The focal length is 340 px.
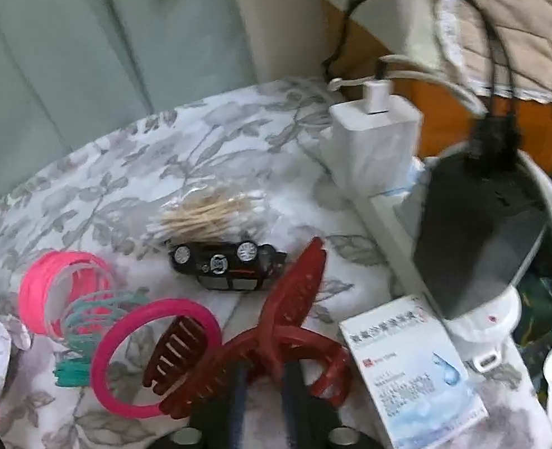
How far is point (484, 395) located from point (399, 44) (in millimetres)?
204

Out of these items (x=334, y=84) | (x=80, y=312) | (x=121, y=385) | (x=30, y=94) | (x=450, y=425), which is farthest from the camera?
(x=30, y=94)

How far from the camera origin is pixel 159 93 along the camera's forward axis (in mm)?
358

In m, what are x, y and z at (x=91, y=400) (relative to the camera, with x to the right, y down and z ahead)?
(-0.117, 0.107, 0.172)

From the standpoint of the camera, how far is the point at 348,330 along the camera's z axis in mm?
147

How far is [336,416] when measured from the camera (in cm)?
8.2

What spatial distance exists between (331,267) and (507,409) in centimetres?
13.0

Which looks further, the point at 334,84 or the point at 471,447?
the point at 334,84

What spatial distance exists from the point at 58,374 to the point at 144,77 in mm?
313

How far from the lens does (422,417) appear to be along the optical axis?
0.375 ft

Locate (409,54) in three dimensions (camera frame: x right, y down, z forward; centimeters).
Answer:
(8.1, -10.7, 18.2)

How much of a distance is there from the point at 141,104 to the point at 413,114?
1.009ft

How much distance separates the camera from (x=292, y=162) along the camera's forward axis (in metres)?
0.276

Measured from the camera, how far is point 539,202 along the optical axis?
0.311 feet

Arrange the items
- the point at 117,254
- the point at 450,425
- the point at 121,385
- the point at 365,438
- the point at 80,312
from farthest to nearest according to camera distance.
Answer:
the point at 117,254
the point at 121,385
the point at 80,312
the point at 450,425
the point at 365,438

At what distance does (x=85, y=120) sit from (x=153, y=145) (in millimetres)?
97

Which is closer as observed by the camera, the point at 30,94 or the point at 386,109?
the point at 386,109

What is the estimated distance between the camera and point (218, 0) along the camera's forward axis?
0.302 meters

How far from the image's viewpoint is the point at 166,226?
6.88 inches

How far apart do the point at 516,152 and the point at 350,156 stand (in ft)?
0.288

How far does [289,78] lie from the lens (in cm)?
37.6

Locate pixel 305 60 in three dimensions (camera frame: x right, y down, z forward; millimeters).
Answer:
(35, -191, 363)

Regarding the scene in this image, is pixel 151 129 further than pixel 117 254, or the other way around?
pixel 151 129
